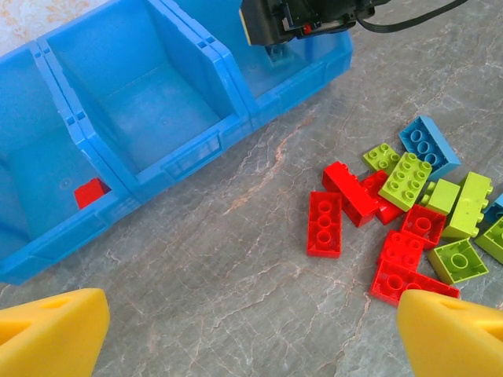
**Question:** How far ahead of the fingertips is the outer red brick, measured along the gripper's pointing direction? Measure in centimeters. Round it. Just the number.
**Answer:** 20

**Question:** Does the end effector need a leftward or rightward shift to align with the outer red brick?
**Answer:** right

